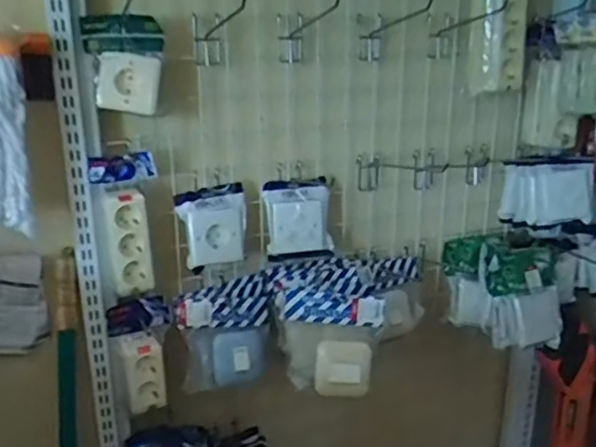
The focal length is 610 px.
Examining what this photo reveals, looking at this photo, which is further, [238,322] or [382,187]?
[382,187]

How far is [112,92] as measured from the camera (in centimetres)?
86.7

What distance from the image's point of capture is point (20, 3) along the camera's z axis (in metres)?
0.83

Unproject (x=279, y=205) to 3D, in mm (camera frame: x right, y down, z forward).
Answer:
(-31, -31, 1052)

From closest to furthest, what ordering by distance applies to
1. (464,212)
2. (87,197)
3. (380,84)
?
(87,197)
(380,84)
(464,212)

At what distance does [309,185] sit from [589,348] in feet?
2.54

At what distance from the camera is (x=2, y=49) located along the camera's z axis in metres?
0.74

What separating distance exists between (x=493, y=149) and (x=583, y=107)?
19.5cm

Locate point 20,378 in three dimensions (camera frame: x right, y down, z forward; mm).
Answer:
(-450, 251, 998)

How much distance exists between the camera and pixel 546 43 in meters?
1.21

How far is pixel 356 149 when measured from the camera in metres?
1.12

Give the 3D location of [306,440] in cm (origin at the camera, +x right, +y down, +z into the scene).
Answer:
(2.0, 49.9, 141.3)

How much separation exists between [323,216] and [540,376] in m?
0.71

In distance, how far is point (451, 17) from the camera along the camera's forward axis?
46.03 inches

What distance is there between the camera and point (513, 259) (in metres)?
1.09

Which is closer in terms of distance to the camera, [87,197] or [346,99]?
[87,197]

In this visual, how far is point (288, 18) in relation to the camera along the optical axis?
100.7 centimetres

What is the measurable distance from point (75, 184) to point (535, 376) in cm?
108.3

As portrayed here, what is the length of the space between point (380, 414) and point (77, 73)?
0.99m

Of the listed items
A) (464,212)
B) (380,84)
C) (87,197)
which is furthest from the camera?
(464,212)

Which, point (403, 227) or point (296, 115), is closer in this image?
point (296, 115)

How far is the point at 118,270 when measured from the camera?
3.076 ft

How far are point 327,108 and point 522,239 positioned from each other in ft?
1.73
